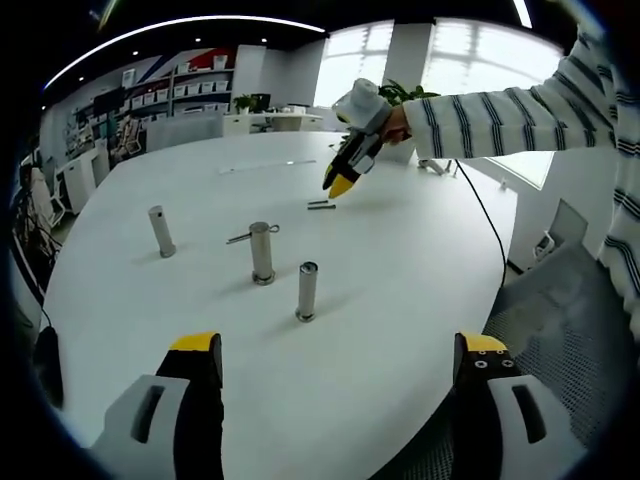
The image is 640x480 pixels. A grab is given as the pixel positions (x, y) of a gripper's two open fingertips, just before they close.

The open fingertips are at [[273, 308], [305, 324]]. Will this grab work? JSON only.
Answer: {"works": false, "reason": "misses"}

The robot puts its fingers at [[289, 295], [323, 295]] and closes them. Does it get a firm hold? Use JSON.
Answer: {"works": true}

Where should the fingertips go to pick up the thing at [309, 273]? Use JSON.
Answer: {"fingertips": [[283, 285], [330, 300]]}

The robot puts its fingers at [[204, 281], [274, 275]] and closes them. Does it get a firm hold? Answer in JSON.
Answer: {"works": false, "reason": "misses"}

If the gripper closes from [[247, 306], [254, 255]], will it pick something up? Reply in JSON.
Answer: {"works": false, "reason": "finger_hits_object"}

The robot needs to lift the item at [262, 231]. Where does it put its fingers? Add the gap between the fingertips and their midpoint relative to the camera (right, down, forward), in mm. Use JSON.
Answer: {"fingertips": [[211, 256], [293, 251]], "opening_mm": 85, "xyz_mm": [-80, 10, 198]}

